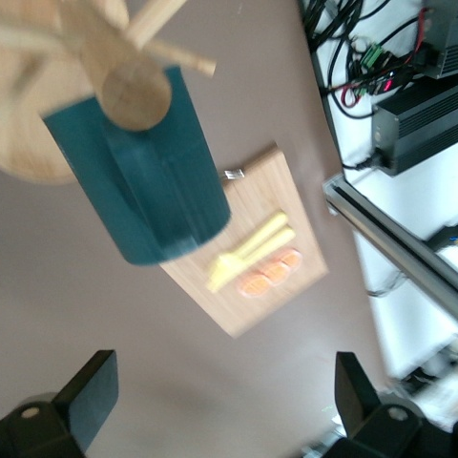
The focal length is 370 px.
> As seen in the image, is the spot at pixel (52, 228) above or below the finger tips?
In the image, the spot at pixel (52, 228) is above the finger tips.
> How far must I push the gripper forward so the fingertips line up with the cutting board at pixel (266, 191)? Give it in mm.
399 mm along the approach axis.
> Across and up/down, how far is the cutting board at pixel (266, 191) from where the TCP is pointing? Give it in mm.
The move is 36 mm to the right and 90 mm up.
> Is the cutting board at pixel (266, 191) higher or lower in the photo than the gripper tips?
In the photo, the cutting board at pixel (266, 191) appears higher than the gripper tips.
